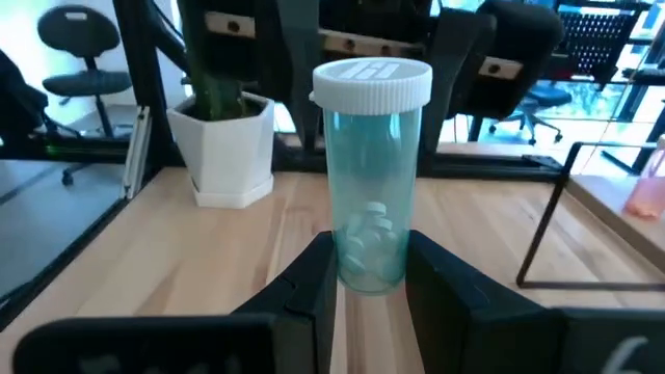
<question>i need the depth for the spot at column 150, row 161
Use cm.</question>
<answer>58.3cm</answer>
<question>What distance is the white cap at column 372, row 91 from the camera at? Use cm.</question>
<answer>7.2cm</answer>
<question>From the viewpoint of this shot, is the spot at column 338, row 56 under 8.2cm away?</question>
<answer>No</answer>
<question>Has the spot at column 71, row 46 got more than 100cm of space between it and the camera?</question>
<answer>Yes</answer>
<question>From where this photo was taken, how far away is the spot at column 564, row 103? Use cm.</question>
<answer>327.8cm</answer>
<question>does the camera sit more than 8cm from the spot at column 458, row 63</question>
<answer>Yes</answer>
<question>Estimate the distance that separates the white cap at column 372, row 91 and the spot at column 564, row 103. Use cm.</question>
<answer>398.3cm</answer>
